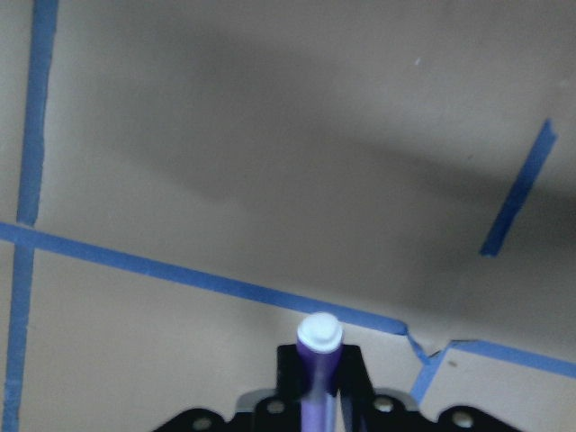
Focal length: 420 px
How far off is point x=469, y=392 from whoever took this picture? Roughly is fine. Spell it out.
Twenty-eight centimetres

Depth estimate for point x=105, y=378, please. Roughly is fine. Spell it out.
Twenty-six centimetres

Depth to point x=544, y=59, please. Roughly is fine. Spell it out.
Twenty-one centimetres

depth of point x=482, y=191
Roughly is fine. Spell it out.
Twenty-three centimetres

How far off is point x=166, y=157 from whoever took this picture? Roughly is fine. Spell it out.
Twenty-two centimetres

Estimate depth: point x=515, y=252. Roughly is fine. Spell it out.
Twenty-five centimetres

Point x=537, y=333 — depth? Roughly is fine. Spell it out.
Twenty-six centimetres

